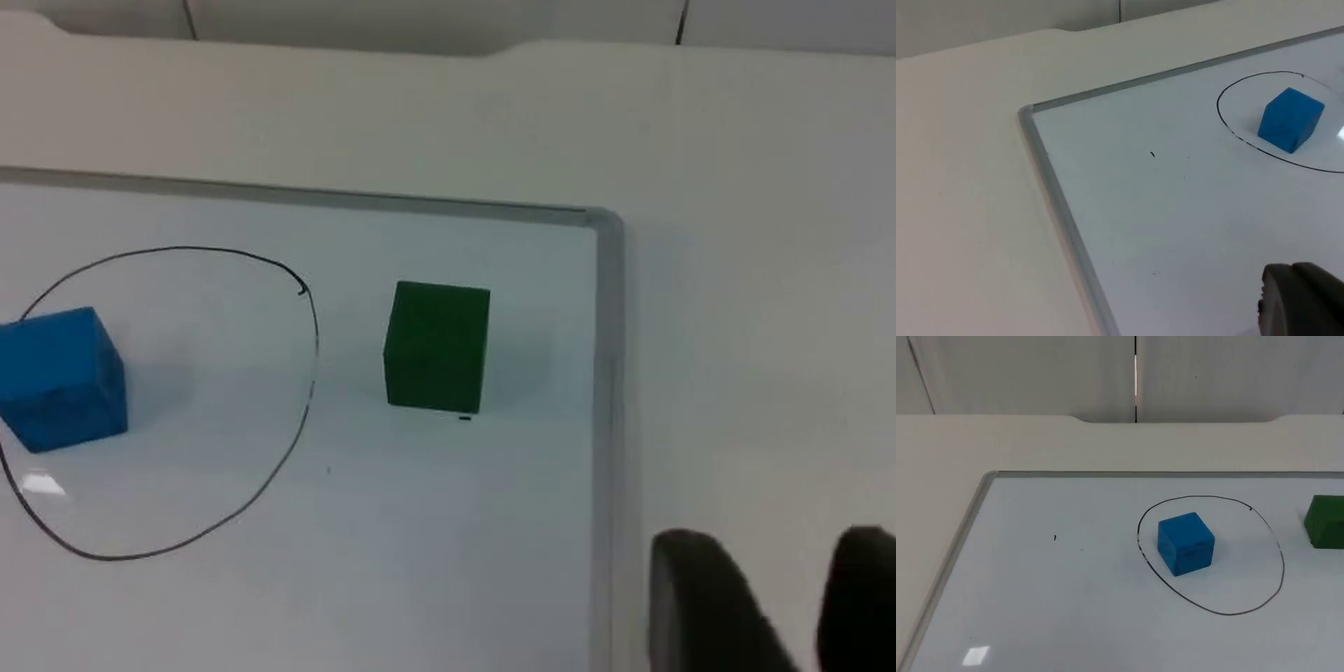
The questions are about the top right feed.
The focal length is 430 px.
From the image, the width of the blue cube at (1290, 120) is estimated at 6.7 cm.
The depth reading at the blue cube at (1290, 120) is 50.3 cm.
